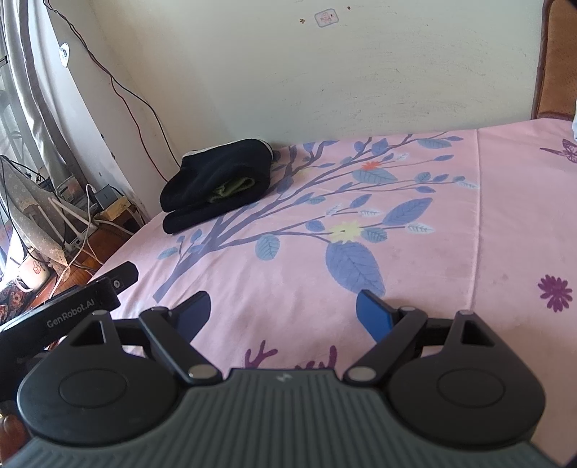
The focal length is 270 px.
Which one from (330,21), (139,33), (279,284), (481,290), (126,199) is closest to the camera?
(481,290)

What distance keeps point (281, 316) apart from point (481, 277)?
0.16 meters

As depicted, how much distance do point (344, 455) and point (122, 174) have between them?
0.66 metres

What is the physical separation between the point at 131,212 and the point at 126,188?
0.07m

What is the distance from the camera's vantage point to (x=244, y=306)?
0.22 meters

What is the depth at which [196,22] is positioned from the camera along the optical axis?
0.38m

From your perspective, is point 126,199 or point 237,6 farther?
point 126,199

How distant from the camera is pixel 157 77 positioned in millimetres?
501

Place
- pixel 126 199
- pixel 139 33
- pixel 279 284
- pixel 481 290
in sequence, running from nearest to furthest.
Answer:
pixel 481 290 < pixel 279 284 < pixel 139 33 < pixel 126 199

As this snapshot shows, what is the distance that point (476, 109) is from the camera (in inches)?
11.04

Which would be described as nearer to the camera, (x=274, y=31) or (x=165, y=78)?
(x=274, y=31)

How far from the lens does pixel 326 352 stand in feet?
0.51

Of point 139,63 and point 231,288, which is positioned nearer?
point 231,288

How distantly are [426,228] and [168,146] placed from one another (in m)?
0.63

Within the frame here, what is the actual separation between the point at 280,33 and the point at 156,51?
30.3cm

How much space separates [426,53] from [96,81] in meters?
0.67

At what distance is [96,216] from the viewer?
585mm

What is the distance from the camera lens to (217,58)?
42.8 centimetres

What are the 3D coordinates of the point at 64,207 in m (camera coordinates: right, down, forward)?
(-0.567, -0.070, 0.520)

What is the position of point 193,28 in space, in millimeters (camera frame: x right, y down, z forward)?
(-176, -399, 387)

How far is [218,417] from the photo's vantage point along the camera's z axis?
45mm

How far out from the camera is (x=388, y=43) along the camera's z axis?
28.8 cm

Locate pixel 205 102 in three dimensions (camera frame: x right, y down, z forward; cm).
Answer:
(-17.1, -28.7, 51.8)
